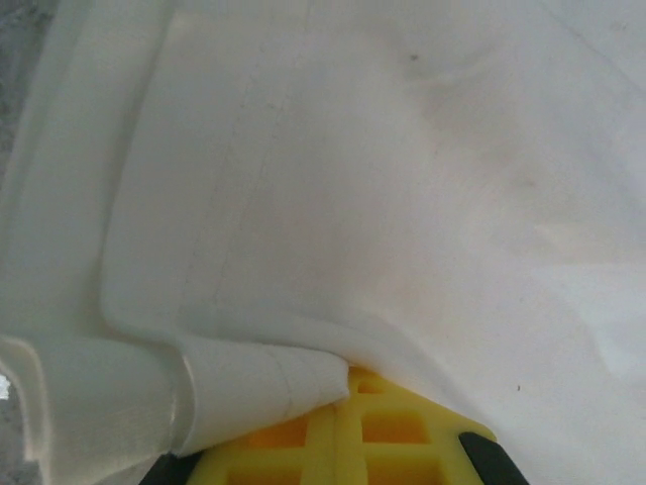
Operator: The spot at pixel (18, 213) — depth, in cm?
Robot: The spot at pixel (18, 213) sits about 6.4 cm away.
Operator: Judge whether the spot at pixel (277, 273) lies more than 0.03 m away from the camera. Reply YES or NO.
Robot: YES
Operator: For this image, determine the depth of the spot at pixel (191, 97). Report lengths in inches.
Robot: Close to 2.8 in.
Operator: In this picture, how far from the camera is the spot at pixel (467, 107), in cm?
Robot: About 9.4 cm.
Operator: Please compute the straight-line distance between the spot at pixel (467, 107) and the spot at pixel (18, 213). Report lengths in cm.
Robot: It's about 9.4 cm.
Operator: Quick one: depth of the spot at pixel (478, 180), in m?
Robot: Somewhere near 0.100 m.
